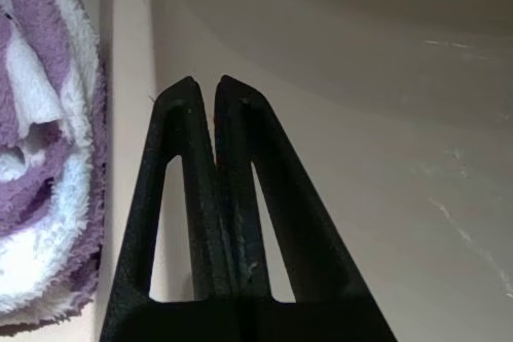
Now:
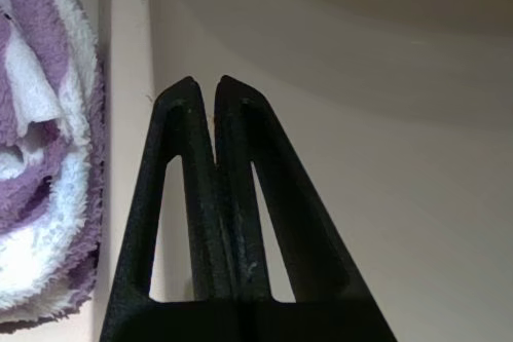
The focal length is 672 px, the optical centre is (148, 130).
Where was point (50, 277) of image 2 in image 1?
[52, 280]
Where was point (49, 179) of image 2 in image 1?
[51, 180]
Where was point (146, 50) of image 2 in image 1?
[148, 50]
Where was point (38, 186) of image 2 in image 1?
[40, 188]
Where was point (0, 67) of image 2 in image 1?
[1, 67]
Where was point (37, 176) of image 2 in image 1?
[38, 177]
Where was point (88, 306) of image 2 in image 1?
[90, 308]
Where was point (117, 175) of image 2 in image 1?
[119, 176]
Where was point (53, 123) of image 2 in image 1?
[55, 124]
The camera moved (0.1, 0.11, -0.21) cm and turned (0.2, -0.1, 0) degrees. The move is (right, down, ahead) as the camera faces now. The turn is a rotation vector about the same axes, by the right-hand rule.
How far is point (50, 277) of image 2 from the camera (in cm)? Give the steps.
In image 1: (52, 280)
Lens distortion: small
Corrected for the turn = (52, 280) rotated by (-0.2, 0.1, 0) degrees = (53, 282)
Shift in y = 282 - 277 = 5 px, too small to triangulate
Estimated depth: about 20.9 cm
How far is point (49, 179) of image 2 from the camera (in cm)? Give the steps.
In image 1: (51, 180)
Lens distortion: small
Corrected for the turn = (51, 180) rotated by (-0.2, 0.1, 0) degrees = (52, 182)
Shift in x = 52 - 49 = 3 px, too small to triangulate
Estimated depth: about 22.1 cm
